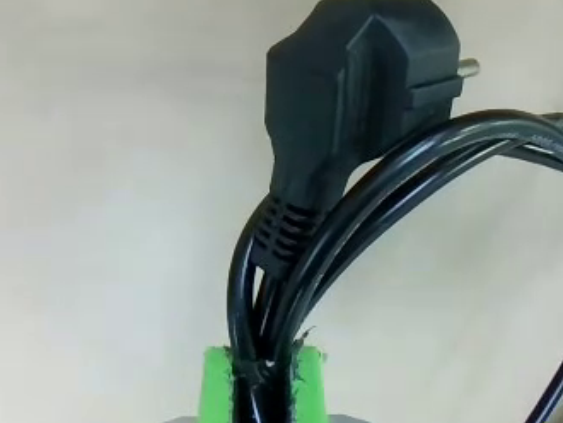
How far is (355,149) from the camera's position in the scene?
13.1 centimetres

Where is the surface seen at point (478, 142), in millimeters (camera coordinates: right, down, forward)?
(44, -16, 134)

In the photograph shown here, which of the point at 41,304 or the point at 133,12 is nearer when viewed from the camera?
the point at 133,12

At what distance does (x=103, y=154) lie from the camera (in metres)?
0.242

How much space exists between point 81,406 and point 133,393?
0.030 m

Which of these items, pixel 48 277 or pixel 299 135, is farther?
pixel 48 277

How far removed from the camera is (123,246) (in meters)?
0.259

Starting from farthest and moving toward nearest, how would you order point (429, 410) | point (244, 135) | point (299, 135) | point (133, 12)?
point (429, 410) → point (244, 135) → point (133, 12) → point (299, 135)

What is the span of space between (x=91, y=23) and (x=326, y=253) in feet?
0.477

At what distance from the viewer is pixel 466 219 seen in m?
0.272

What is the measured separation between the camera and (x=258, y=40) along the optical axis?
23.2 cm

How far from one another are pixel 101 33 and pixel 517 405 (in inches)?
11.36

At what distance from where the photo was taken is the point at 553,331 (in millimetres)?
305

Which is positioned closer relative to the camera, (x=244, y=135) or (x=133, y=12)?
(x=133, y=12)

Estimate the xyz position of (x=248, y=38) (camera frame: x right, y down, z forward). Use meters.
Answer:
(-0.013, -0.067, 0.231)

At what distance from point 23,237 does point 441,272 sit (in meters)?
0.190

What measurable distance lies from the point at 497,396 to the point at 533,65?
180mm

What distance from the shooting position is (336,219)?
13.2 cm

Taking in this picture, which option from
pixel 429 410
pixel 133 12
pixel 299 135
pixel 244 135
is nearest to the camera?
pixel 299 135

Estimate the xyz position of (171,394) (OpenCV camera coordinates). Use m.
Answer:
(-0.054, 0.091, 0.293)

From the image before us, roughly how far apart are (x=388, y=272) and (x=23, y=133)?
0.170 metres

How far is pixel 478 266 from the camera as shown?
0.283 meters

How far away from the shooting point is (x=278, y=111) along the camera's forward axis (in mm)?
132
